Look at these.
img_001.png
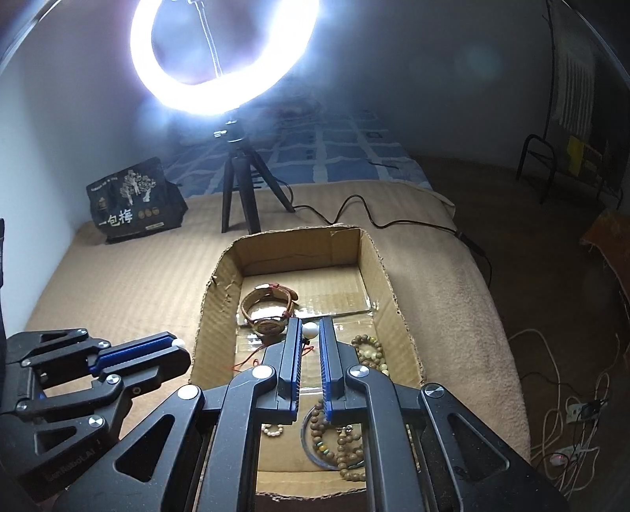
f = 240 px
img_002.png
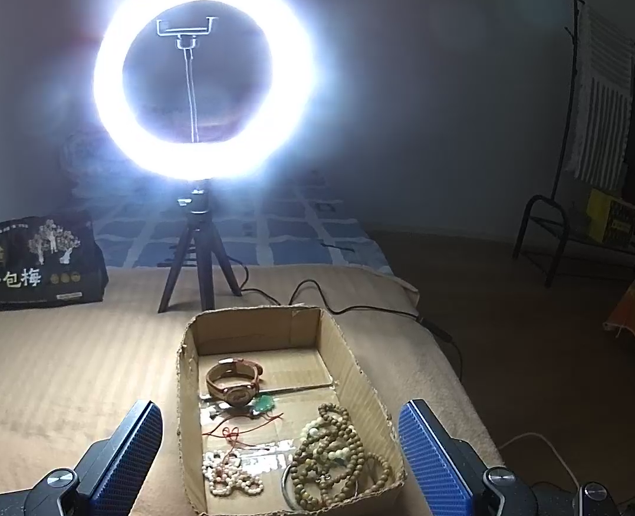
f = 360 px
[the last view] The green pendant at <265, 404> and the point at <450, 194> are 174.3 cm apart.
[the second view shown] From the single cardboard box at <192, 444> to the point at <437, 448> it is 25.9 cm.
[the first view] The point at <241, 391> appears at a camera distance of 6.8 cm.
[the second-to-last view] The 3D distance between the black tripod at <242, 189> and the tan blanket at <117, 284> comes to 29.8 cm.
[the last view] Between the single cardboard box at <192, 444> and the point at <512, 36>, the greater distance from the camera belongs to the point at <512, 36>.
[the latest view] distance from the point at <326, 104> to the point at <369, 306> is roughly 130.3 cm
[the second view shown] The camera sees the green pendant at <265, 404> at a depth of 36.4 cm.
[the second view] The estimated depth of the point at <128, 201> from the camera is 103.1 cm.
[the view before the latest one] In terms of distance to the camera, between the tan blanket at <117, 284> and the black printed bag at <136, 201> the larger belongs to the black printed bag.
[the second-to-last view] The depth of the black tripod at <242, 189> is 30.9 cm.
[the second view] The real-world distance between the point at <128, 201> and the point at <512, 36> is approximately 200.3 cm.
